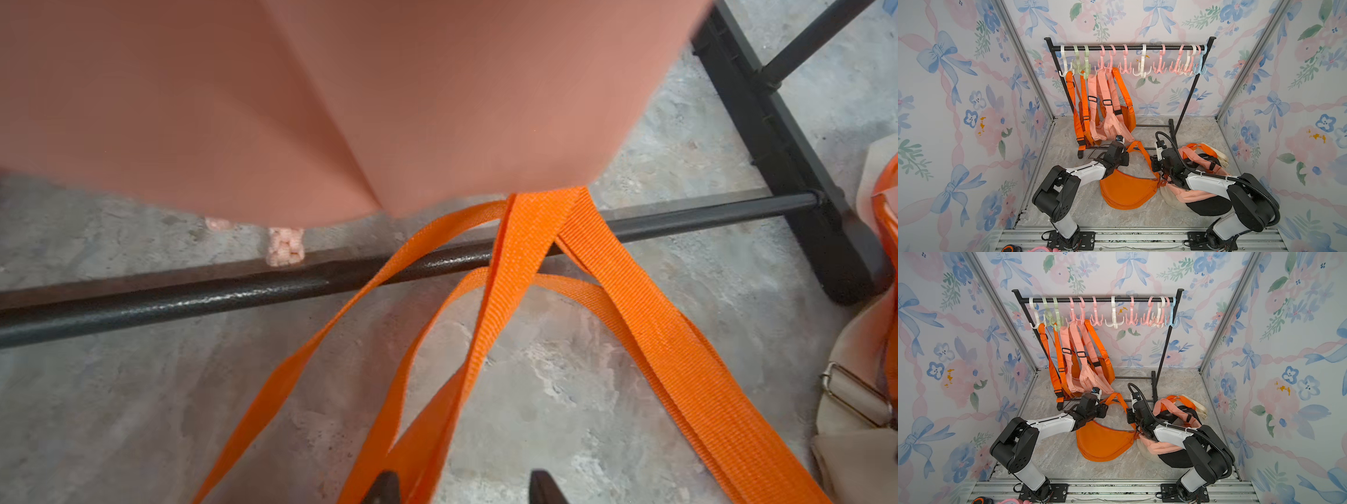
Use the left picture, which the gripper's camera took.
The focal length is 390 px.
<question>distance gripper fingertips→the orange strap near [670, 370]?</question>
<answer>Around 13.7 centimetres, I'd say.</answer>
